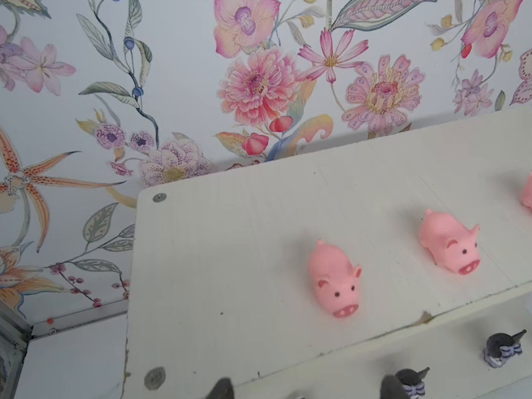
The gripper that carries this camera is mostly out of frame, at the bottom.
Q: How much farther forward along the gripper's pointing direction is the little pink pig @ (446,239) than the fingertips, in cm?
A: 13.7 cm
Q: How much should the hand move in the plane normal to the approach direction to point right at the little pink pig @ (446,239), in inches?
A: Right by 4.0 in; down by 1.4 in
